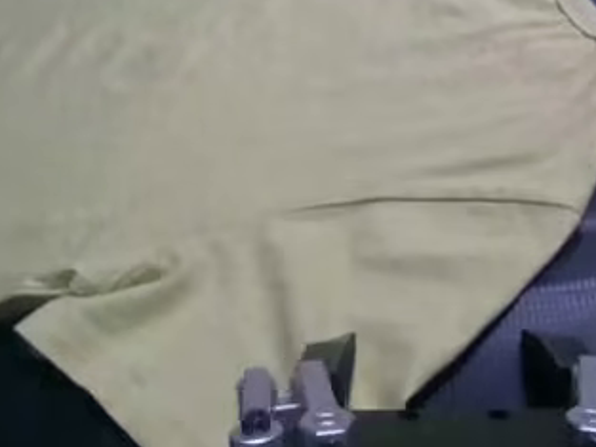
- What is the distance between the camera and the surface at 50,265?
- 32.3 cm
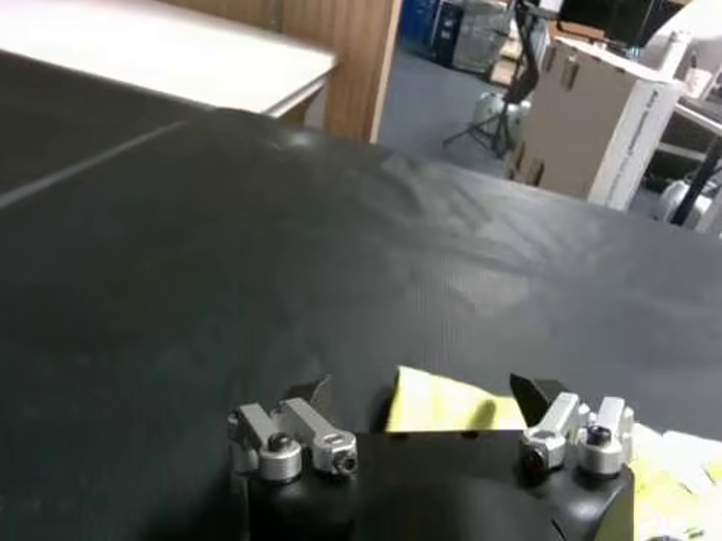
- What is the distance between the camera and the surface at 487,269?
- 36.5 cm
